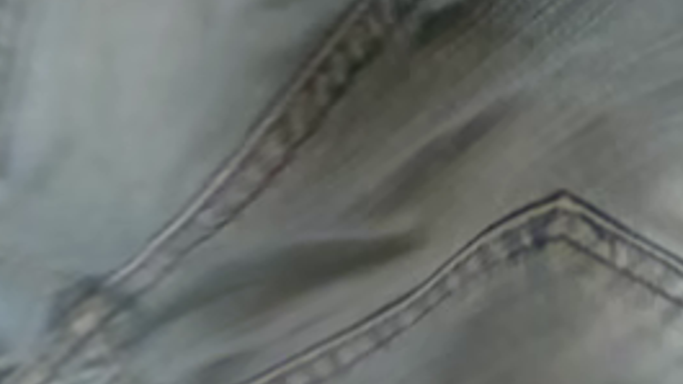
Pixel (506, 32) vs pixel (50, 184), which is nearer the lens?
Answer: Pixel (506, 32)
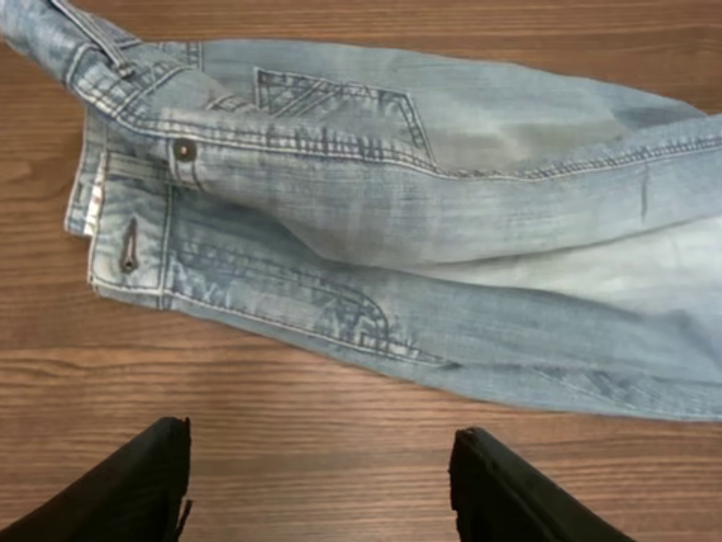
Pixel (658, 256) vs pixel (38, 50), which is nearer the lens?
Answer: Pixel (38, 50)
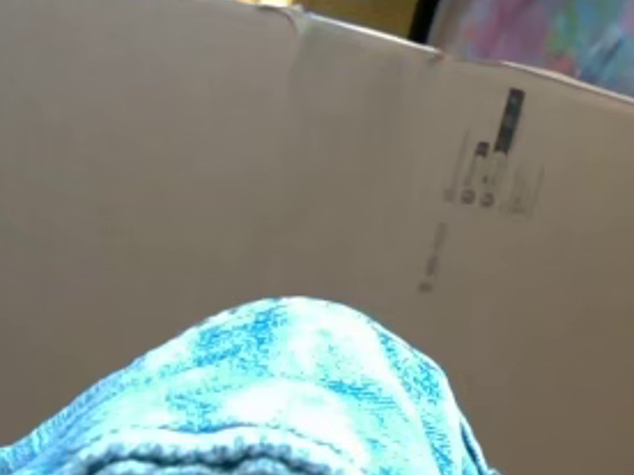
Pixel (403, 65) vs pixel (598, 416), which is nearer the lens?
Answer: Pixel (403, 65)
